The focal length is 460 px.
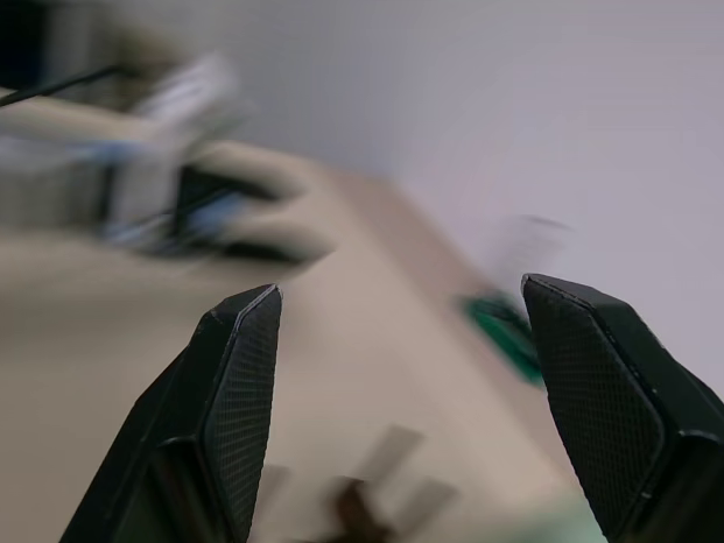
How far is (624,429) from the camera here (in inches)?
2.57

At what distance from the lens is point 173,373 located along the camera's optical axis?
67mm

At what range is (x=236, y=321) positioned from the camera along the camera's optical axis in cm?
7.5

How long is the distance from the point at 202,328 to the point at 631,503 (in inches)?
2.70

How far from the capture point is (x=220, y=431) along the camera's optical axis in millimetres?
64

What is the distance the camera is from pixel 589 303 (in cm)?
7.7

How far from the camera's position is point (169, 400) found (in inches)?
2.48

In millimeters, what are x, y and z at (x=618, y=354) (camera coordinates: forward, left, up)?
(68, -38, -12)

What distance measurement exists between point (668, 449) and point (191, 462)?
0.200 ft

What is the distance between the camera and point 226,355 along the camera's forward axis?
2.71 inches

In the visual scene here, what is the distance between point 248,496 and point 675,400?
0.213ft

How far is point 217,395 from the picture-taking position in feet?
0.209

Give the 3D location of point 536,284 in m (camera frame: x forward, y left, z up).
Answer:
(0.095, -0.036, -0.003)

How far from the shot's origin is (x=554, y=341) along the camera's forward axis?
88mm

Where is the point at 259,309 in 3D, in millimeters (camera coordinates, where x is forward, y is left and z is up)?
(86, 19, -7)
